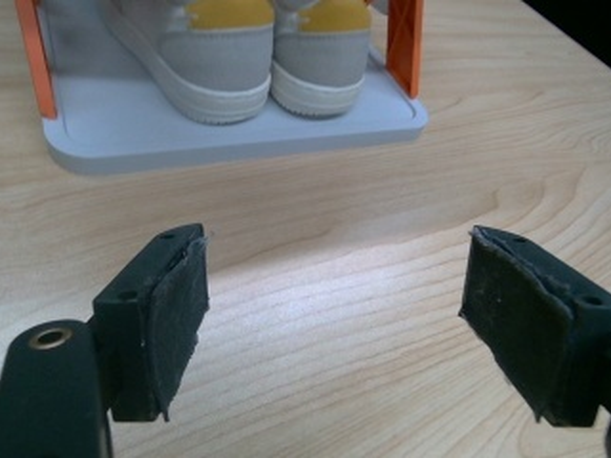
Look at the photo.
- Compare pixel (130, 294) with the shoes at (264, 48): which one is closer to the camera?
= pixel (130, 294)
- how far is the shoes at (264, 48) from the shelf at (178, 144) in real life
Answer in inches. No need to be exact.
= 3
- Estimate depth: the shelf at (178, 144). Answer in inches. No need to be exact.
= 9
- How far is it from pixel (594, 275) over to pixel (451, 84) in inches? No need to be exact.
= 8
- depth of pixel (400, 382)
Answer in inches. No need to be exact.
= 7
